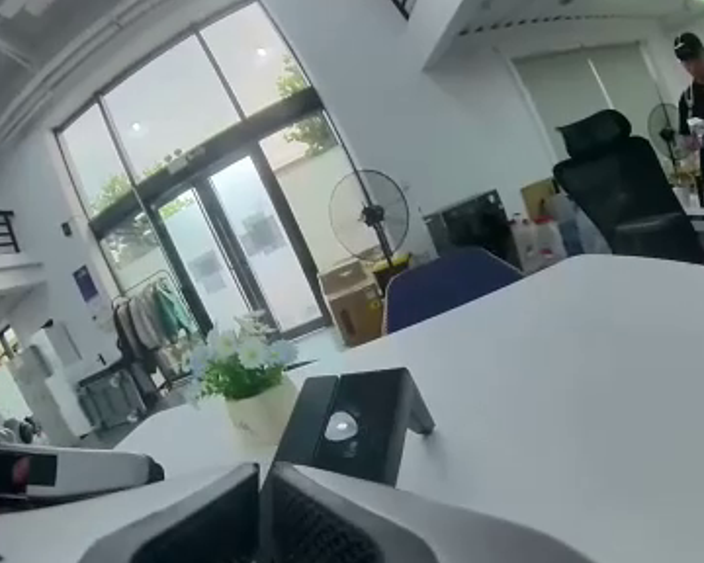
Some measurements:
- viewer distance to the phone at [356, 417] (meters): 0.24
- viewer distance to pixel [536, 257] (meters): 2.83
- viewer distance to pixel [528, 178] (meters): 3.49
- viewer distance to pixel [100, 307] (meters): 3.05
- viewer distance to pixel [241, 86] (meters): 3.32
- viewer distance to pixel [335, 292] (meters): 3.06
